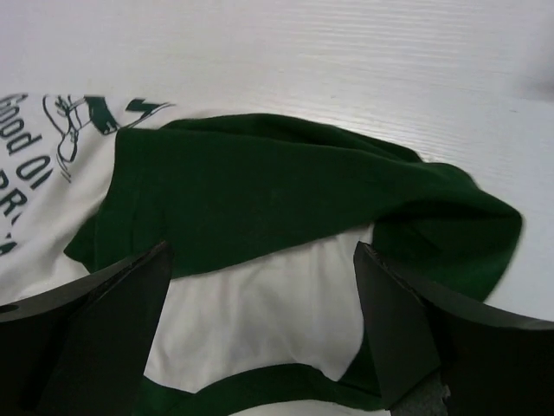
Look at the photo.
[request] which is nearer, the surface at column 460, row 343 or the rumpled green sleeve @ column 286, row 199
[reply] The surface at column 460, row 343.
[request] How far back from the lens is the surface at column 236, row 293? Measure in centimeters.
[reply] Around 24.6 centimeters.
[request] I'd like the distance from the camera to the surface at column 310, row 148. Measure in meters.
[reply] Around 0.209 meters.
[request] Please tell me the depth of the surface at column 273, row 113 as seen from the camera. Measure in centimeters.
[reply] Around 24.5 centimeters.
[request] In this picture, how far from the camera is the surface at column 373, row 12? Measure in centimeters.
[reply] Around 23.2 centimeters.
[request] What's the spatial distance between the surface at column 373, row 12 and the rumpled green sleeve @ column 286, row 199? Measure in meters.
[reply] Around 0.145 meters.
